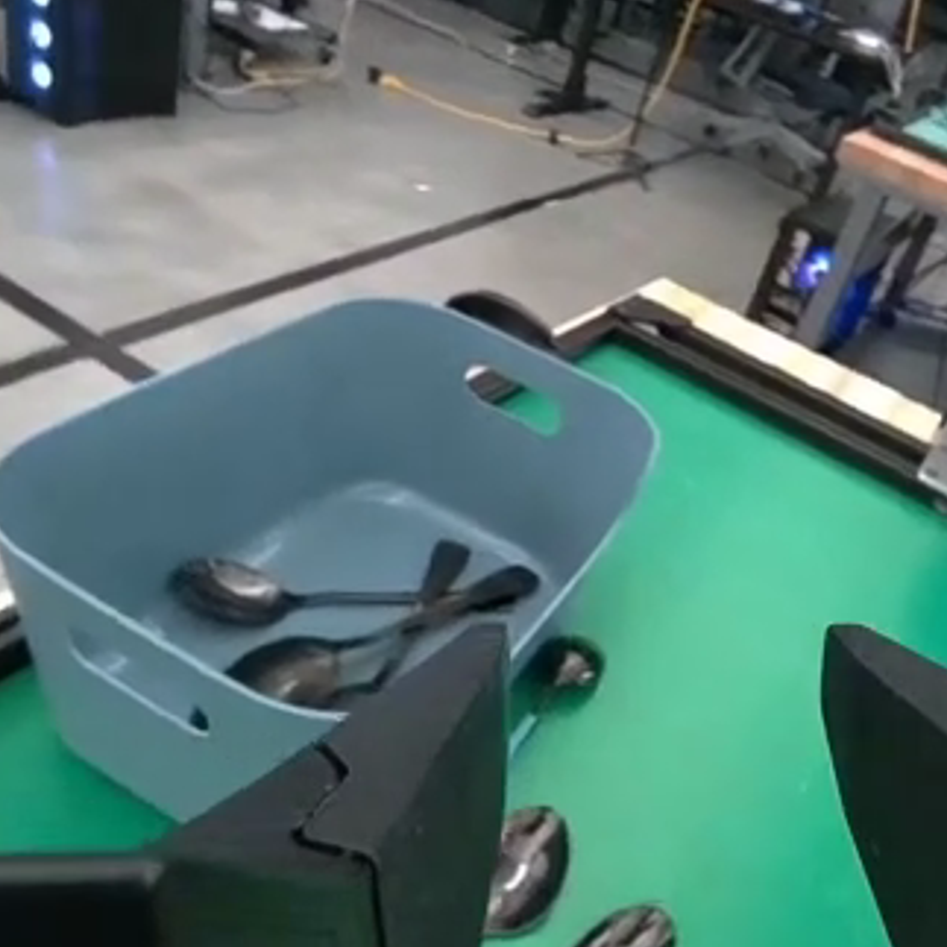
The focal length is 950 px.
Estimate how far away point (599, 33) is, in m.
4.99
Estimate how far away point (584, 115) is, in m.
4.50
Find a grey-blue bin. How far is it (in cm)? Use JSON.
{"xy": [315, 452], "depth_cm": 51.4}
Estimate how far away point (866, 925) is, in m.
0.41
